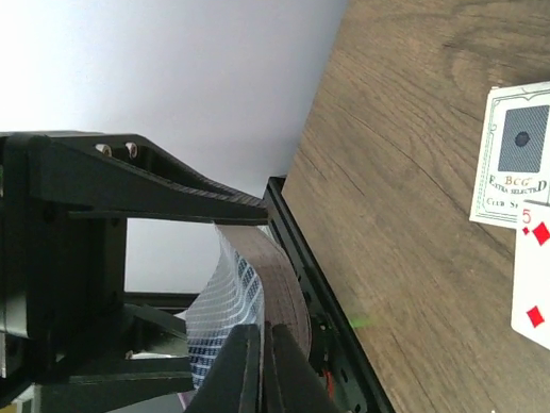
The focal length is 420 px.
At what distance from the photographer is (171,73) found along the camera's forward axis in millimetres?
571

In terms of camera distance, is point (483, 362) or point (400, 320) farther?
point (400, 320)

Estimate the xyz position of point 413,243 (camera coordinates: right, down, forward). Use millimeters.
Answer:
(122, 32, 374)

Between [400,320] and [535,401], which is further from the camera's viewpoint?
[400,320]

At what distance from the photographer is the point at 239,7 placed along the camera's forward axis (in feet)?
1.786

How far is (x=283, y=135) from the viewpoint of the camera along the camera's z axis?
67.3 centimetres

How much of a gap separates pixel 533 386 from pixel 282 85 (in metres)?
0.487

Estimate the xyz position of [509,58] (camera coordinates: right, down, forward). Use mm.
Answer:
(165, -105, 297)

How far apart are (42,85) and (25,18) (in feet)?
0.278

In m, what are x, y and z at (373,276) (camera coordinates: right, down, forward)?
(0.099, 0.069, 0.423)

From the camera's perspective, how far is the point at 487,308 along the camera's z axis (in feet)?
0.978

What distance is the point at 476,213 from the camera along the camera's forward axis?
29.0 cm

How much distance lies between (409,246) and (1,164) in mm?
327

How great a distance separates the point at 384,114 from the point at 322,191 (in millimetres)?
139

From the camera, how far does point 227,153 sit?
2.183 feet

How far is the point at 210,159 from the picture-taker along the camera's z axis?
0.664 m

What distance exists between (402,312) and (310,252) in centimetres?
19.2

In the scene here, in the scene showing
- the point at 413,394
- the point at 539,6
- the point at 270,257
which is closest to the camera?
the point at 270,257

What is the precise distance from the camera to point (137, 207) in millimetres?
135

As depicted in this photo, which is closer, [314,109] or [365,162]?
[365,162]

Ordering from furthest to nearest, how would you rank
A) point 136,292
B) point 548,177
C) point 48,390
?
point 136,292 > point 548,177 > point 48,390

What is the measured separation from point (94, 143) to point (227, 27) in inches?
18.42

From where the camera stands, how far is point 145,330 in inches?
7.36
